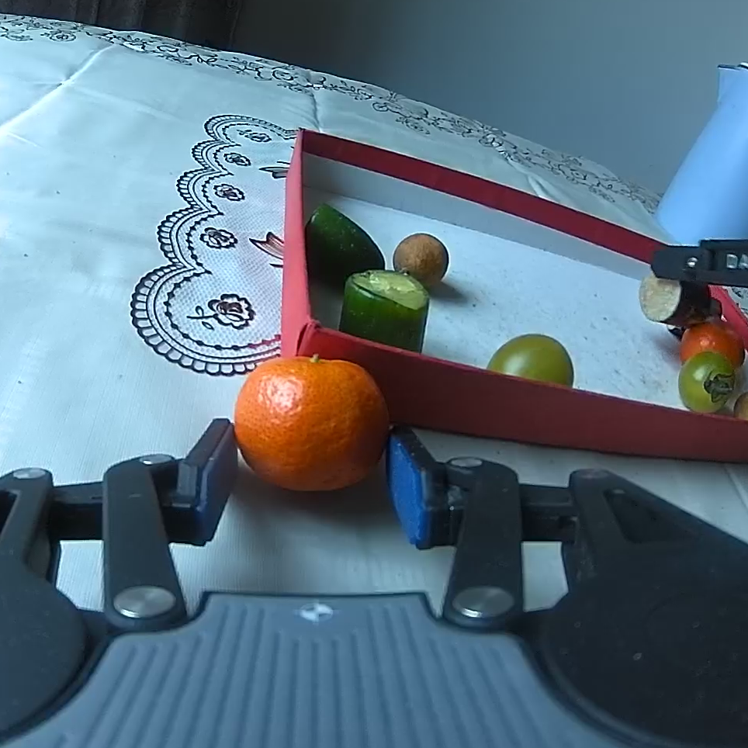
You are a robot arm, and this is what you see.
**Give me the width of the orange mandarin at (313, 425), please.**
~4.0 cm

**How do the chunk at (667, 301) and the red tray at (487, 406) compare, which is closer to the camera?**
The red tray

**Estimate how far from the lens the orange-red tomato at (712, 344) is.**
~28.2 cm

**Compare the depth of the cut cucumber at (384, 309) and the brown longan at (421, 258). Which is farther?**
The brown longan

